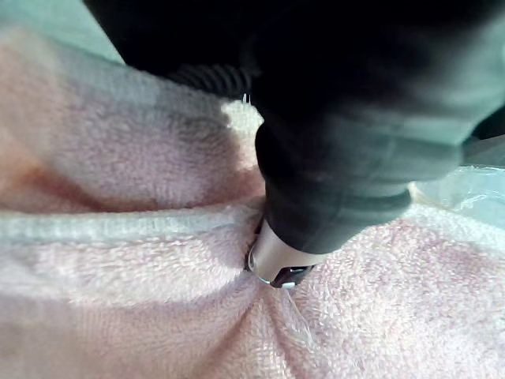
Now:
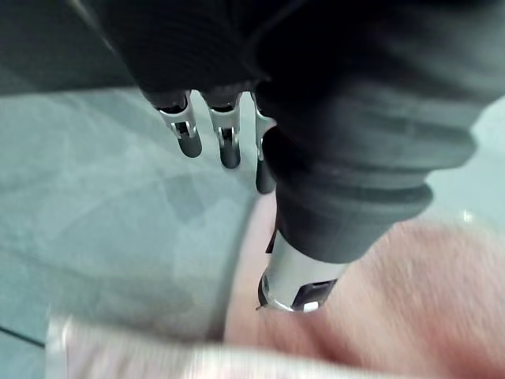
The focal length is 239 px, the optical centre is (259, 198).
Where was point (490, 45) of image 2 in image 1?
on the gripper
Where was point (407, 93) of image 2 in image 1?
on the gripper
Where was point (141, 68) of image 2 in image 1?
on the gripper
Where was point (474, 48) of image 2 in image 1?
on the gripper
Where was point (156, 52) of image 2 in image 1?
on the gripper
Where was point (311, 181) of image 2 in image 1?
on the gripper
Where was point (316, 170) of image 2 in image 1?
on the gripper
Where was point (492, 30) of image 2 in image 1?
on the gripper
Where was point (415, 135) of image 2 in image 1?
on the gripper
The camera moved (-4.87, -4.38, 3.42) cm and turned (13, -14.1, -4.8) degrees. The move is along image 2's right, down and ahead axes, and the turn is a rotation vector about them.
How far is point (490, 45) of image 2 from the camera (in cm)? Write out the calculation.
In image 1: it moves with the camera, so can't triangulate
Depth ≈ 3.7 cm
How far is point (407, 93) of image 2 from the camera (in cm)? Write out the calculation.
In image 1: it moves with the camera, so can't triangulate
Depth ≈ 4.3 cm
